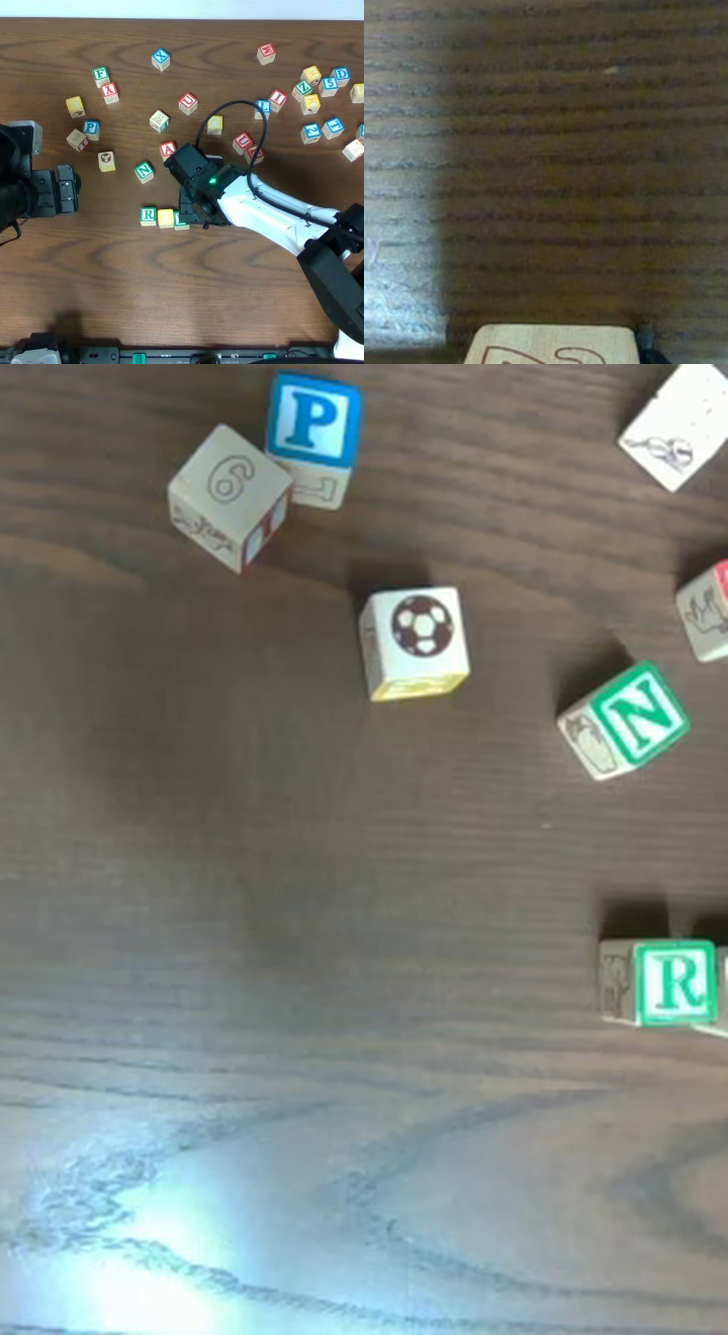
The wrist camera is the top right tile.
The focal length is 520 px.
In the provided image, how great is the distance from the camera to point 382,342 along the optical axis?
0.324 ft

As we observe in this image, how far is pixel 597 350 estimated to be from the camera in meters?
0.09

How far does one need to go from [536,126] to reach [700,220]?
0.03 meters

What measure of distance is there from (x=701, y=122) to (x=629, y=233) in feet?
0.07

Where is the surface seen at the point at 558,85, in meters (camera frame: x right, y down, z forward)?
(0.002, -0.015, 0.085)

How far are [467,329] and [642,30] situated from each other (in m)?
0.06

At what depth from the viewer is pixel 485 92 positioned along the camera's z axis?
8.7 centimetres

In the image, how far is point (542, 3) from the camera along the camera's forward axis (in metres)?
0.08

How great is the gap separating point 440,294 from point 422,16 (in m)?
0.05

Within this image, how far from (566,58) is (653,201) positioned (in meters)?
0.03

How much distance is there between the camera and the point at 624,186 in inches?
3.48

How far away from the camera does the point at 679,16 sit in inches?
3.22

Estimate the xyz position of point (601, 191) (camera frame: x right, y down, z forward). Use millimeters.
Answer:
(9, 2, 89)

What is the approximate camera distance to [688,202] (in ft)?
0.29

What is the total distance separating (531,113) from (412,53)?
2.2 cm

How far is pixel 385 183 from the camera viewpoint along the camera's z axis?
9.1 cm

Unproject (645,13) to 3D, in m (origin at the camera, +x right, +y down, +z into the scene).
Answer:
(0.015, -0.026, 0.082)

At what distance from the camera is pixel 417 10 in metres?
0.09
